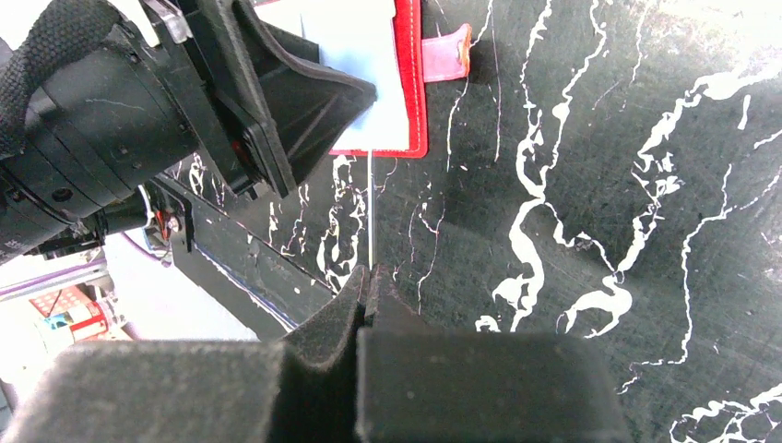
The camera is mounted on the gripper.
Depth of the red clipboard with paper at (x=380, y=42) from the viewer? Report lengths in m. roughly 0.219 meters
